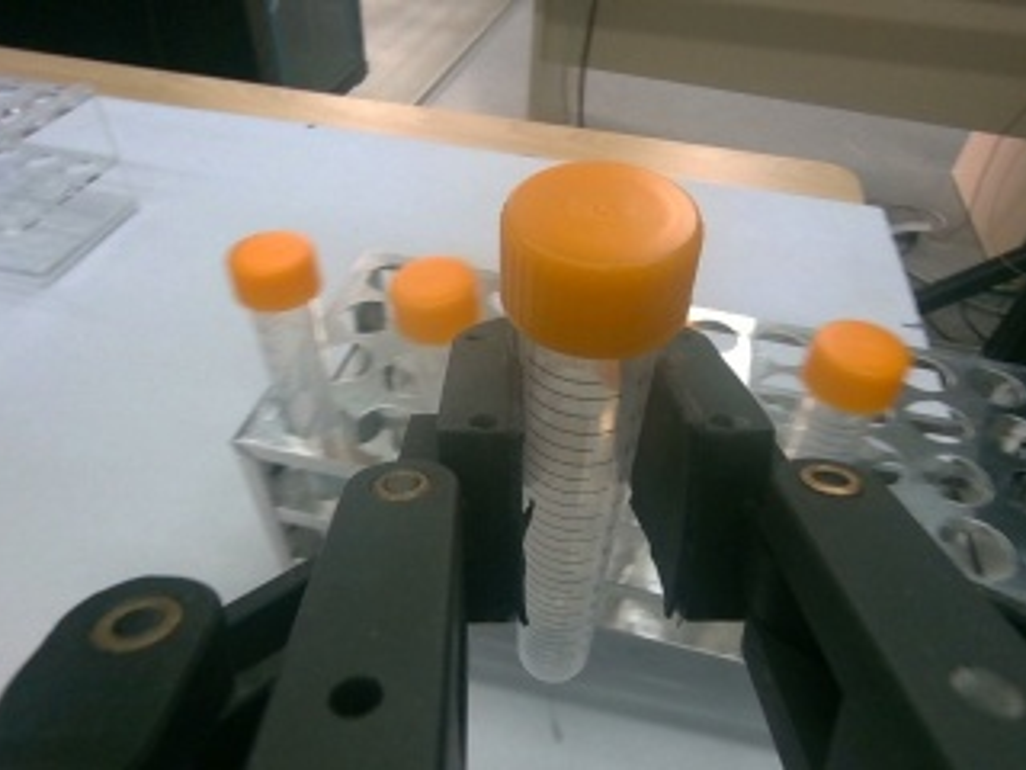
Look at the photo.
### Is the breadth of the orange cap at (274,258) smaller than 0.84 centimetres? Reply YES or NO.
NO

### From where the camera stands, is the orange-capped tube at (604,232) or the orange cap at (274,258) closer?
That's the orange-capped tube.

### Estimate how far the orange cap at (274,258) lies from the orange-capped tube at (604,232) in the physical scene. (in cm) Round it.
~12 centimetres

